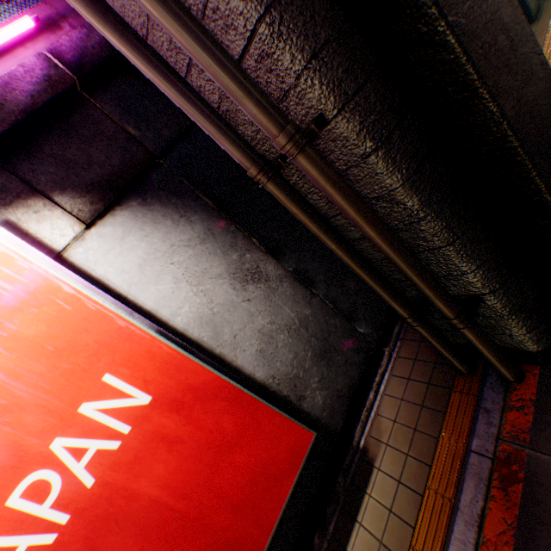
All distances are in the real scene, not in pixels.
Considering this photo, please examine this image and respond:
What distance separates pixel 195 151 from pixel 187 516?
13.7 feet

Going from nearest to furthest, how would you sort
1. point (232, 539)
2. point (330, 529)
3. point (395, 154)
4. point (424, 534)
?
point (395, 154), point (232, 539), point (424, 534), point (330, 529)

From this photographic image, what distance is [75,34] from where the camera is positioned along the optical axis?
310 cm

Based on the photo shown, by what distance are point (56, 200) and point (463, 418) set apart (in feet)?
17.9

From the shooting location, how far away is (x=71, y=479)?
7.43 feet

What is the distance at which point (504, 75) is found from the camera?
2.36 m

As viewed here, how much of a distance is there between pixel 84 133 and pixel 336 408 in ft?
16.6

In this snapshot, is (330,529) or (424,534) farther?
(330,529)

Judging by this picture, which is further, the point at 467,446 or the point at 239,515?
the point at 467,446

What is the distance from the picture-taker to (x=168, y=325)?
3.38 m

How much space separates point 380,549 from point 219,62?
5.24m

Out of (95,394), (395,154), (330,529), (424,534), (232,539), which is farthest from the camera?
(330,529)

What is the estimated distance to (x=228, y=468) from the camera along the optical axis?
2867mm

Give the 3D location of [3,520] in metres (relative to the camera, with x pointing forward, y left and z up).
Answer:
(2.06, 2.03, -1.83)

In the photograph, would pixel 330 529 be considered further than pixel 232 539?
Yes

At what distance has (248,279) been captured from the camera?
13.0ft

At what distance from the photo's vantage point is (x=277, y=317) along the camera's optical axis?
162 inches

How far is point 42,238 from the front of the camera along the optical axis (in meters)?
2.87

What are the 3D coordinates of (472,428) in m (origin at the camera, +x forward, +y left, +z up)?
(3.38, -2.41, -1.87)

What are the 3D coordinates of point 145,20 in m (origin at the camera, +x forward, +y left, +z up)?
(2.30, 1.09, 2.13)

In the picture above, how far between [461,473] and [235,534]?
261cm

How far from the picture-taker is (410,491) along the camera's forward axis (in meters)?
3.46

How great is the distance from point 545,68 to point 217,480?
547 centimetres
